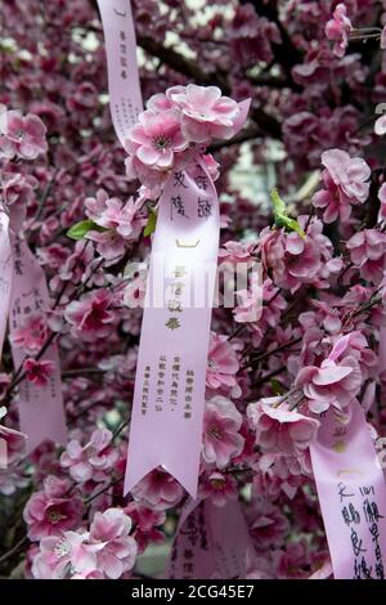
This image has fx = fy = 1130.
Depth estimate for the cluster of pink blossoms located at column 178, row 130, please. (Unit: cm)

79

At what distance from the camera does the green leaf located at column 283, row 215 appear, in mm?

808

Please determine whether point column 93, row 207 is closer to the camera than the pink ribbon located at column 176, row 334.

Nope

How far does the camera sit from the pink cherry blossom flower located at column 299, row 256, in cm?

84

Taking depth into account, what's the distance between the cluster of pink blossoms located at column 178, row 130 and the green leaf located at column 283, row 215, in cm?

10

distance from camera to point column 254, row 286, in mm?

842

